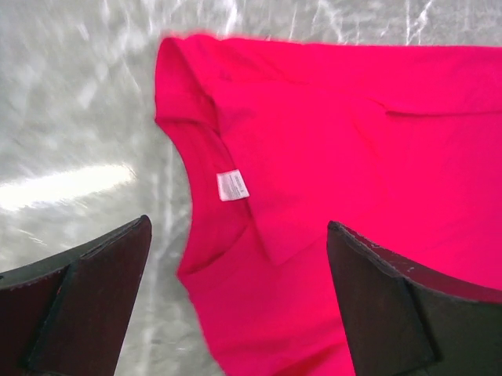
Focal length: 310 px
**In millimeters, what is the displacement from the camera's optical center to the small white label? Use the axes x right, y forward, z up.**
(-16, 282, 2)

